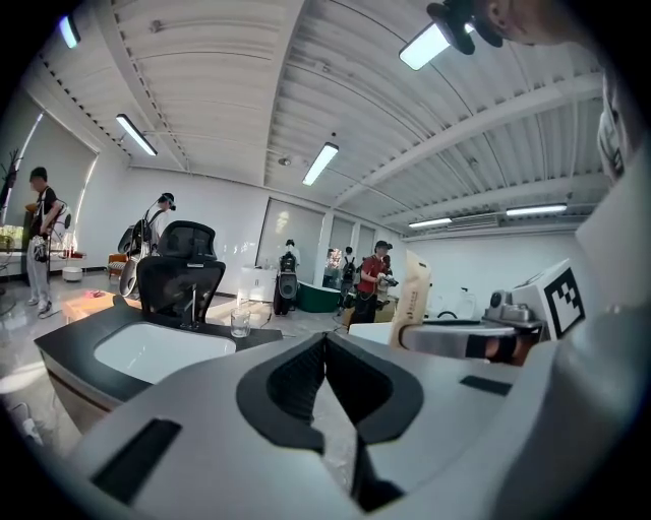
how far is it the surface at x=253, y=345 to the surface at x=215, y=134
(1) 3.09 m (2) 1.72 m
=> 1
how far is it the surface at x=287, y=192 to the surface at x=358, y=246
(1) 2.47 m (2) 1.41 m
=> 1
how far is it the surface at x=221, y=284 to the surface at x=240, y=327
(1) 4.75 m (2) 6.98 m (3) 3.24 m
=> 3
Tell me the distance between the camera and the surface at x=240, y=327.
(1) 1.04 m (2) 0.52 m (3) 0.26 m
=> 2
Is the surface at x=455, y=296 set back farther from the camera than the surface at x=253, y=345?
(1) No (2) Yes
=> 2
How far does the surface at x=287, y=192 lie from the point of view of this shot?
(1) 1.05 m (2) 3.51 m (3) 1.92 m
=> 2
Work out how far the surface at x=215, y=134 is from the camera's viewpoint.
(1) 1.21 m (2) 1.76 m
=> 2
